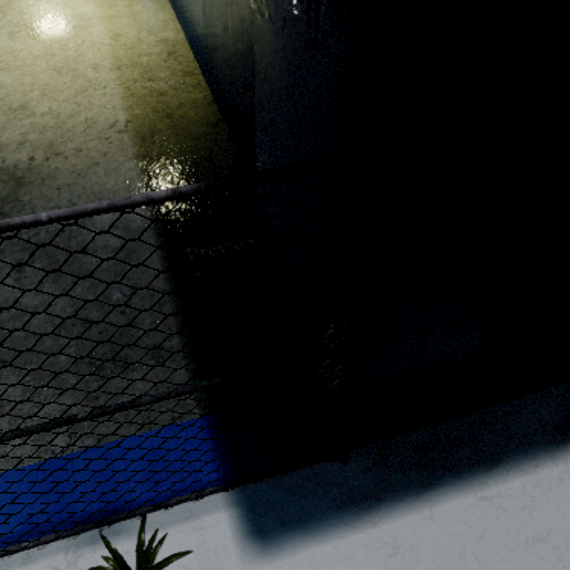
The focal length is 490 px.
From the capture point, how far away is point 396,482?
10.2 feet

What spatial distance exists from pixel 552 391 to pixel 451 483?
105 centimetres

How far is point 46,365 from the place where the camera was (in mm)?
3460

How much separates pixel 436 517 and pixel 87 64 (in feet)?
19.1

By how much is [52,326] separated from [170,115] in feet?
9.12

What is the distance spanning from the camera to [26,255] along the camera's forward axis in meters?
3.97

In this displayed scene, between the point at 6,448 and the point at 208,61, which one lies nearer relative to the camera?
the point at 6,448

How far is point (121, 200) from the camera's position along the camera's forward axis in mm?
1449

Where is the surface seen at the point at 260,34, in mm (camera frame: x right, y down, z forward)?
(-123, -1143, 2127)

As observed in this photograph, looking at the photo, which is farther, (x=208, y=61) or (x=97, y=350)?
(x=208, y=61)

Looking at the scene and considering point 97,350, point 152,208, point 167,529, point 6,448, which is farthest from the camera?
point 152,208

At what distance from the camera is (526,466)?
3.22 meters

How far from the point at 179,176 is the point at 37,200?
54.2 inches

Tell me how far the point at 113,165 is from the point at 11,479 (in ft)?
9.80

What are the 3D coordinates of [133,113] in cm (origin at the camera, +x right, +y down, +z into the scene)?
(-172, -194, 517)

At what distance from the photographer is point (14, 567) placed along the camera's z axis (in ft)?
8.52

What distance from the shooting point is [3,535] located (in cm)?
269

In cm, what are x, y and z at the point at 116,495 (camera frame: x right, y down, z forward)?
(-102, 123, 290)

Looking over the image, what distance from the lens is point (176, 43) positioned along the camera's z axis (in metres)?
6.06

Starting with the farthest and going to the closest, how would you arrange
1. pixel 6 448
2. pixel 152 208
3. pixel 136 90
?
1. pixel 136 90
2. pixel 152 208
3. pixel 6 448

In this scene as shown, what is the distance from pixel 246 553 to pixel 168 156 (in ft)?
11.8

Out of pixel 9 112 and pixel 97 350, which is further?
pixel 9 112

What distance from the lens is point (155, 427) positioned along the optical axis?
323cm
